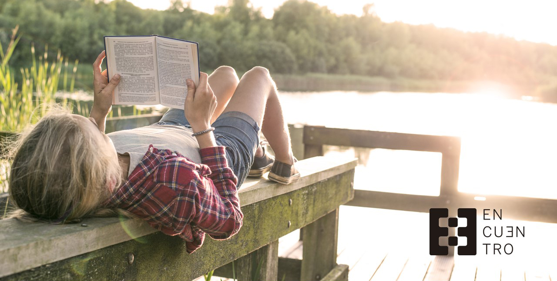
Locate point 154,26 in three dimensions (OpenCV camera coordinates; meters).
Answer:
(-8.47, -7.78, 37.59)

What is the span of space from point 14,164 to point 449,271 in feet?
8.32

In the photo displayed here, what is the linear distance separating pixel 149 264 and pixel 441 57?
32.6m

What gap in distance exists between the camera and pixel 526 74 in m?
27.1

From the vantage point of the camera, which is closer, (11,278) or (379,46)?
(11,278)

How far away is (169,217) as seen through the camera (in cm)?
146

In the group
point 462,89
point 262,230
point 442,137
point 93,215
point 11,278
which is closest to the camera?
point 11,278

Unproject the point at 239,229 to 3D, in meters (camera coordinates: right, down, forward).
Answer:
(-0.12, 0.28, 1.76)

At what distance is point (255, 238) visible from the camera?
207 cm

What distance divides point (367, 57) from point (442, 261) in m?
33.3

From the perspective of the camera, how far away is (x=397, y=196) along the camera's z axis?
3.60 metres

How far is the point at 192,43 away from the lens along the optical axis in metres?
1.59

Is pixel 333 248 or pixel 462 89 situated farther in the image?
pixel 462 89

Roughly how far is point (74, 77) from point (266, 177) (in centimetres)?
147

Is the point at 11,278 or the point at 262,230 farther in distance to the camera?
the point at 262,230

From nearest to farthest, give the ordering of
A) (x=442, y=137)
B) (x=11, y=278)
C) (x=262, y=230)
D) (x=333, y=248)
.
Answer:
(x=11, y=278) < (x=262, y=230) < (x=333, y=248) < (x=442, y=137)

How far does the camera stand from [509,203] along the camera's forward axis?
3.47 metres

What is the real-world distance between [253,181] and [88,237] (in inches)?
37.5

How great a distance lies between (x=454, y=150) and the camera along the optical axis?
140 inches

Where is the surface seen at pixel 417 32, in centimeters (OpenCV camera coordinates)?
(891, -691, 3544)

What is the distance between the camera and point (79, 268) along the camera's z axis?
50.8 inches

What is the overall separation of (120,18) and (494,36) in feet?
85.1

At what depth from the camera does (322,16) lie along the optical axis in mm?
45750
